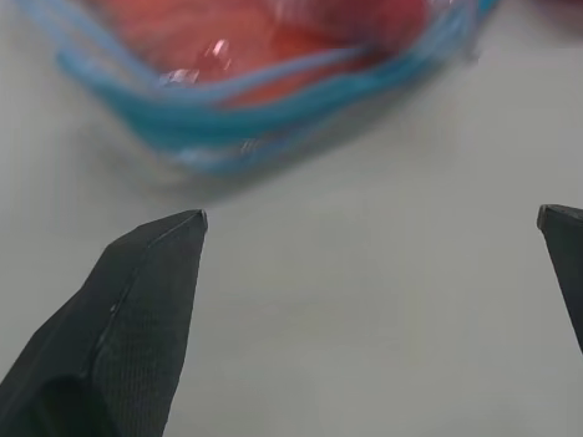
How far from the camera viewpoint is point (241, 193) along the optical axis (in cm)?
19.1

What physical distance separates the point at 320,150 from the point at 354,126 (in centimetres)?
1.9

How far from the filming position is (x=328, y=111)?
19.2 centimetres

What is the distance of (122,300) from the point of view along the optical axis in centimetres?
6.6

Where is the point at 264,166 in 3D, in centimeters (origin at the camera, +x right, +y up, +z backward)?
(-1.1, 2.1, -19.8)

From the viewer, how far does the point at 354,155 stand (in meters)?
0.199

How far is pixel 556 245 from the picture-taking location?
0.094m

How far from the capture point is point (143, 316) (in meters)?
0.071

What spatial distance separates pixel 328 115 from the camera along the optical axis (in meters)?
0.195

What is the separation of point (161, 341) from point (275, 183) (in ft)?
0.400

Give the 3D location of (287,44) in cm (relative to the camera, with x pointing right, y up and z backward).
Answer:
(-0.2, 7.1, -19.6)

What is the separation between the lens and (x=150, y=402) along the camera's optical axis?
72mm

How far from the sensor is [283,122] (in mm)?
183

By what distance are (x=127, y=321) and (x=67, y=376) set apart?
0.034 feet

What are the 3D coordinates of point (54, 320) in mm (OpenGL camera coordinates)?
(-31, -13, -66)
